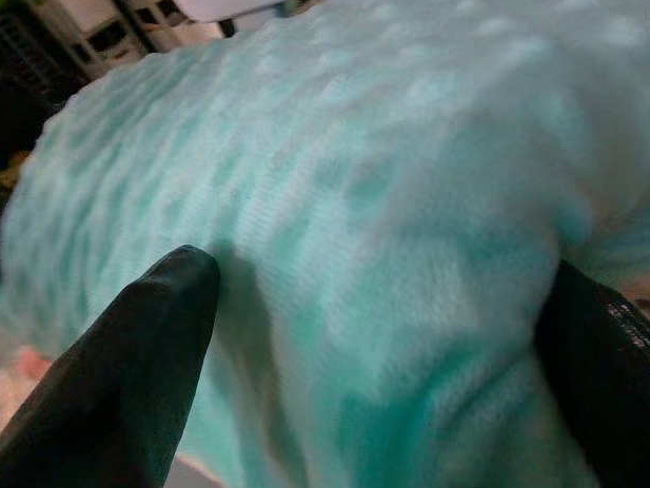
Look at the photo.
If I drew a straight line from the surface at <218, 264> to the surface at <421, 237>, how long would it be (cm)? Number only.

5.3

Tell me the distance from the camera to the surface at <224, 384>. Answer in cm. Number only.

10.0

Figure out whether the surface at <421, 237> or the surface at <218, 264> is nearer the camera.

surface at <421, 237>

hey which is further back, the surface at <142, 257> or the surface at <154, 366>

surface at <142, 257>

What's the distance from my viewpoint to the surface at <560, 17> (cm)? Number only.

10.4

